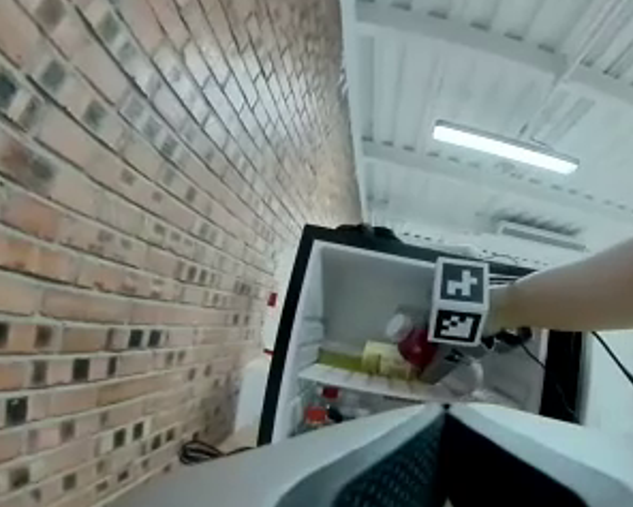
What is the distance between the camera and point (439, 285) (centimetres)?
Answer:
roughly 33.7 centimetres
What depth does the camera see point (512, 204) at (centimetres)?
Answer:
roughly 362.4 centimetres
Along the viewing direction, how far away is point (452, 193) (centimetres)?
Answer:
roughly 395.2 centimetres
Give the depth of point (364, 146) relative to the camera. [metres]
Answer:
roughly 3.456 metres
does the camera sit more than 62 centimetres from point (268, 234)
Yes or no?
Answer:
yes
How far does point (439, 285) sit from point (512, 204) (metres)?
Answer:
roughly 4.112 metres
